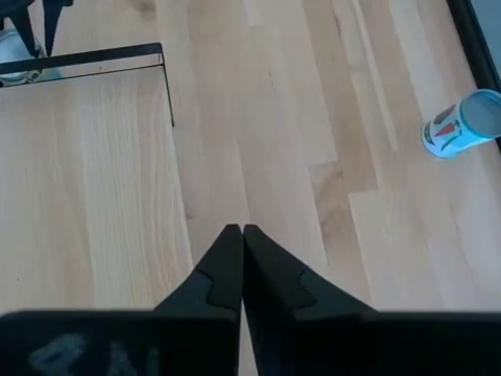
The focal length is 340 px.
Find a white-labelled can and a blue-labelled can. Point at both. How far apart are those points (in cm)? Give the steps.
White-labelled can: pixel (476, 120), depth: about 41.9 cm
Blue-labelled can: pixel (5, 50), depth: about 40.4 cm
Gap across the image: about 58.6 cm
Depth gap = 41.9 - 40.4 = 1.5 cm
Total distance = sqrt(gap across the image^2 + depth gap^2) = sqrt(58.6^2 + 1.5^2) = 58.6 cm
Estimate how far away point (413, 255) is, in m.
0.459
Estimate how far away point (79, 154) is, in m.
0.325
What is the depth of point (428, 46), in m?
0.535
